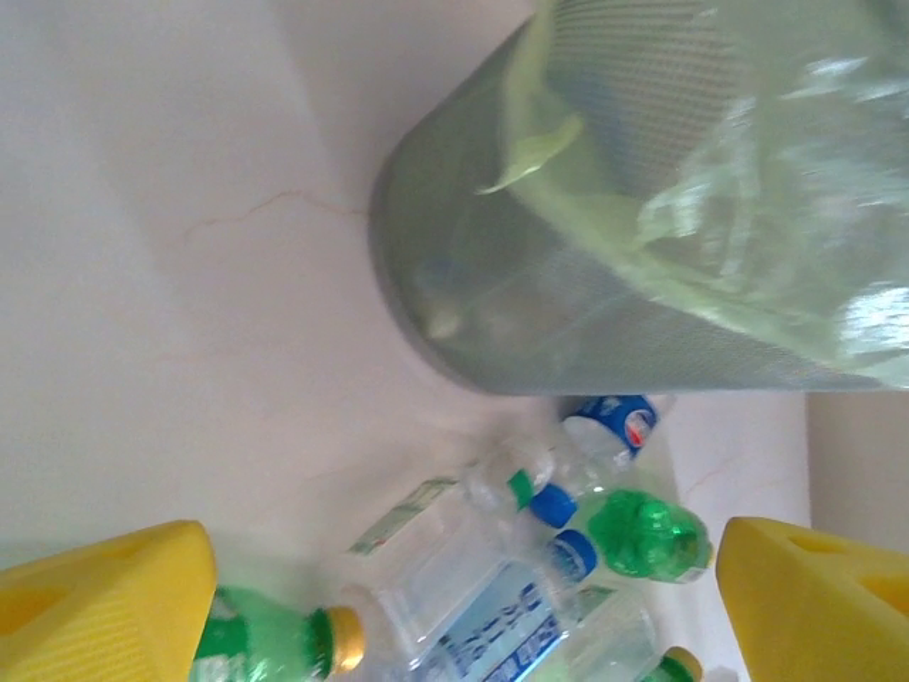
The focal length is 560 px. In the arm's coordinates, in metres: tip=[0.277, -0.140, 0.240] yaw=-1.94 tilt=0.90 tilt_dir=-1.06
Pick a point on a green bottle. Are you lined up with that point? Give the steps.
Green bottle: pixel (257, 640)
Spot straight below the gripper: (171, 491)
Error right in the picture ≈ 0.027 m
Error up in the picture ≈ -0.059 m
Picture right, in the arm's axes = (cos(yaw), sin(yaw)) = (cos(-1.94), sin(-1.94)) = (-0.361, -0.933)
Picture up, in the arm's axes = (-sin(yaw), cos(yaw)) = (0.933, -0.361)
Move = error right · picture right + error up · picture up = 0.027 · (-0.361, -0.933) + (-0.059) · (0.933, -0.361) = (-0.065, -0.004) m
Target = tip + move = (0.277, -0.140) + (-0.065, -0.004) = (0.212, -0.144) m
Length of the move = √((-0.065)² + (-0.004)²) = 0.065 m
Lined up (within 0.02 m)? 0.065 ≥ 0.02, so no
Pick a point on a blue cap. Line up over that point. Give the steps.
Blue cap: pixel (554, 505)
Spot straight below the gripper: (171, 491)
Error right in the picture ≈ 0.235 m
Error up in the picture ≈ -0.019 m
Picture right, in the arm's axes = (cos(yaw), sin(yaw)) = (cos(-1.94), sin(-1.94)) = (-0.361, -0.933)
Picture up, in the arm's axes = (-sin(yaw), cos(yaw)) = (0.933, -0.361)
Move = error right · picture right + error up · picture up = 0.235 · (-0.361, -0.933) + (-0.019) · (0.933, -0.361) = (-0.103, -0.212) m
Target = tip + move = (0.277, -0.140) + (-0.103, -0.212) = (0.174, -0.352) m
Length of the move = √((-0.103)² + (-0.212)²) = 0.236 m
Lined up already (within 0.02 m)? 0.236 ≥ 0.02, so no
